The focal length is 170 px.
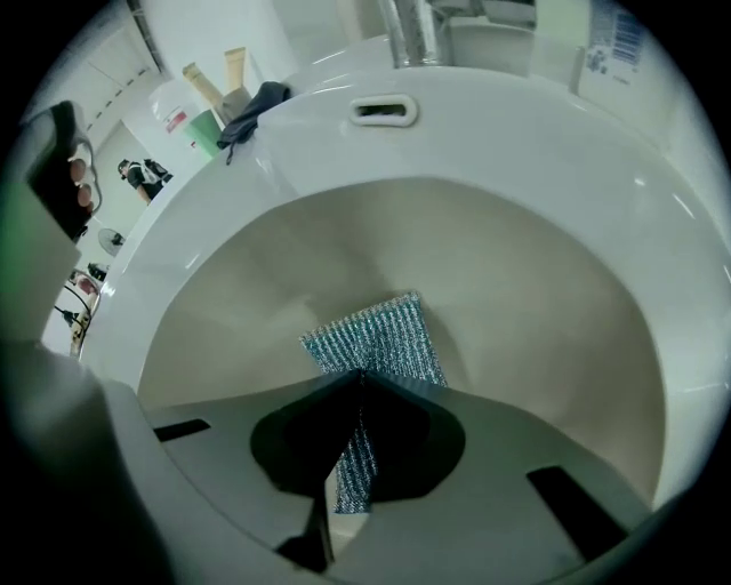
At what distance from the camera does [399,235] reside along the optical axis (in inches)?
4.34

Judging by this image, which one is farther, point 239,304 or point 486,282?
point 239,304

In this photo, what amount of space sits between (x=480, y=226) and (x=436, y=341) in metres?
0.082

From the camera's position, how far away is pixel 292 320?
0.133 metres

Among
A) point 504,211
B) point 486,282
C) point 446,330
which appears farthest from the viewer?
point 446,330

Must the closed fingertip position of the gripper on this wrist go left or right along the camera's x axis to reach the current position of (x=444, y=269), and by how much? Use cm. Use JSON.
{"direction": "right", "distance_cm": 5.8}

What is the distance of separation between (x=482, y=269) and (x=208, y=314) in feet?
0.648

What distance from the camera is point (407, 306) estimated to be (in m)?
0.123

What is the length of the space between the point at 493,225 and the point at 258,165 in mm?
348

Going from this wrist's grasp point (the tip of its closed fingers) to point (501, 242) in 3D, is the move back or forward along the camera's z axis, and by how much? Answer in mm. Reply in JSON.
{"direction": "back", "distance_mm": 31}

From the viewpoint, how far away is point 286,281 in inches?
5.11

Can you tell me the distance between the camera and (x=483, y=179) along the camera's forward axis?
0.227 feet

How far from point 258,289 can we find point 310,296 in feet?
0.138

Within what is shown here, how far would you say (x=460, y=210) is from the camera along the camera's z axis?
0.084 m

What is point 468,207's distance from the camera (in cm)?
8.0

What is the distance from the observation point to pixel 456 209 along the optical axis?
3.35 inches

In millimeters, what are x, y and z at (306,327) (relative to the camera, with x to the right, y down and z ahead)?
(-48, 31, 134)

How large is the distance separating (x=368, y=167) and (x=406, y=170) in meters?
0.035

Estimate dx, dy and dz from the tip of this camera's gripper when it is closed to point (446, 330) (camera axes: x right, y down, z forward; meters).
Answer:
(0.063, -0.024, 0.006)

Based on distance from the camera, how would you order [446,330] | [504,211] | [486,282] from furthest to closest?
[446,330] → [486,282] → [504,211]

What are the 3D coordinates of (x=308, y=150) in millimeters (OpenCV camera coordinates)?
(-60, -147, 148)

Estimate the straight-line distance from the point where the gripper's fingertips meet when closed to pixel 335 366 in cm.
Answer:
1.8

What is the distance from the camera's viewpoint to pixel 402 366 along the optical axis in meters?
0.116

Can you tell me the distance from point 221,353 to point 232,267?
7.0cm

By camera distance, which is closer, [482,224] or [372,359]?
[482,224]

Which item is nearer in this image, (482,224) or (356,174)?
(482,224)

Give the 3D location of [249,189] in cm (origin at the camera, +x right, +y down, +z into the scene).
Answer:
(-20.3, -17.5, 24.2)
